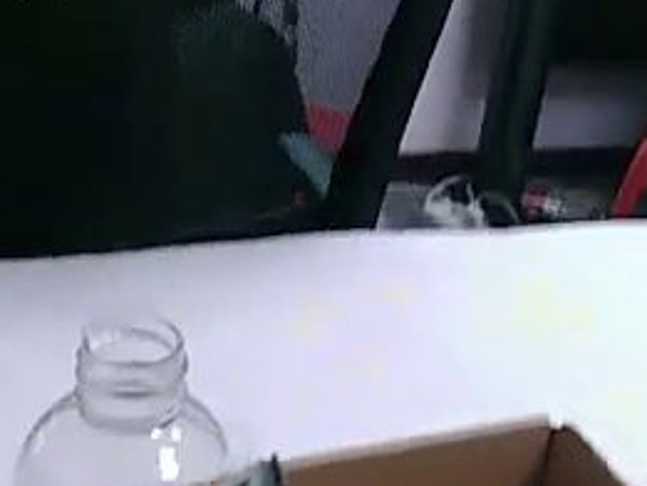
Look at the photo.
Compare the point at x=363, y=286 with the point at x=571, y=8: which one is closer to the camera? It's the point at x=363, y=286.
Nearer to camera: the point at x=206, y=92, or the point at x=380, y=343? Going with the point at x=380, y=343.
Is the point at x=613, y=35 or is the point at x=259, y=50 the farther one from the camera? The more distant is the point at x=613, y=35.
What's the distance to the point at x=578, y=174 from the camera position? Approximately 251.7 centimetres.
